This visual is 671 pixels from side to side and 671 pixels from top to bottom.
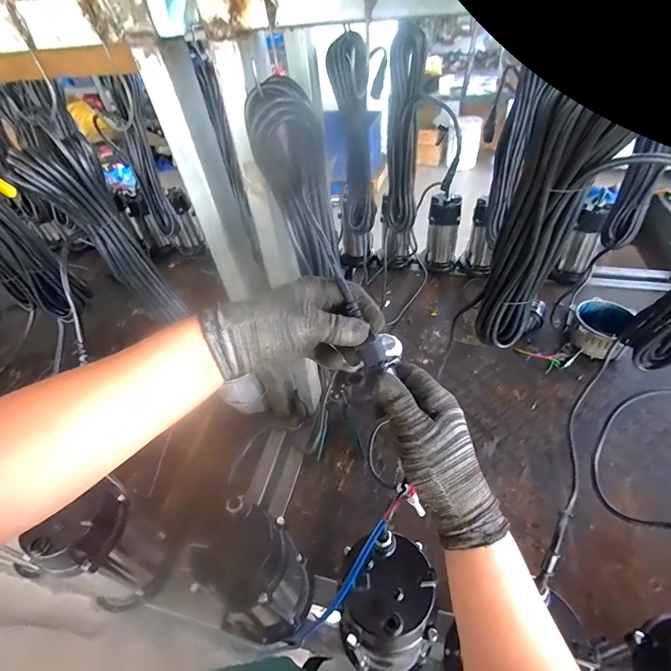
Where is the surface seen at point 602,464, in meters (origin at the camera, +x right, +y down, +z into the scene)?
(0.543, 0.263, 0.791)

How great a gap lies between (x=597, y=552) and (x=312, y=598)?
50.9 cm

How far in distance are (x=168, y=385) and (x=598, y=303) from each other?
1050 mm

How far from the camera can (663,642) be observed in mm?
417

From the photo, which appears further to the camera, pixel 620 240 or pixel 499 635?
pixel 620 240

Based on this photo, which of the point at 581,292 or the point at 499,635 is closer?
the point at 499,635

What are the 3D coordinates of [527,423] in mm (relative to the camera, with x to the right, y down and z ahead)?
(428, 195, 865)

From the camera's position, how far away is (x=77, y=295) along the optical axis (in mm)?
698

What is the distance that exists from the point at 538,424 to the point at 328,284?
28.18 inches

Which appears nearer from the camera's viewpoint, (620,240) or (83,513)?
(83,513)

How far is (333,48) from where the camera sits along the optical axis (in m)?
0.650

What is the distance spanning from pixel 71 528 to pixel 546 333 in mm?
1060

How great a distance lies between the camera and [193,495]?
0.812 meters

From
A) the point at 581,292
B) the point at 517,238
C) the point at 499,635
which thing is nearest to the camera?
the point at 499,635

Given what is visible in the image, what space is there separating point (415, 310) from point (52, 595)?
1611 mm

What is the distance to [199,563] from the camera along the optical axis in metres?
0.490

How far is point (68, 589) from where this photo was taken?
1403 mm

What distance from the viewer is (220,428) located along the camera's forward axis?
87.5 cm

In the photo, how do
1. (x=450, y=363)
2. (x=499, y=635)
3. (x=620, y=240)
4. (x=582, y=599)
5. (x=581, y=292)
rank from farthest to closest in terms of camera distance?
(x=581, y=292)
(x=450, y=363)
(x=620, y=240)
(x=582, y=599)
(x=499, y=635)

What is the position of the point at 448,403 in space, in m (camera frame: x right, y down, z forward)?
(0.101, 0.061, 0.349)

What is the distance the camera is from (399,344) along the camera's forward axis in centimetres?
102.2

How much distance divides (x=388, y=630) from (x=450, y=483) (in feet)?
0.752

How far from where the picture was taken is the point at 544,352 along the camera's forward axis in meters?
0.975
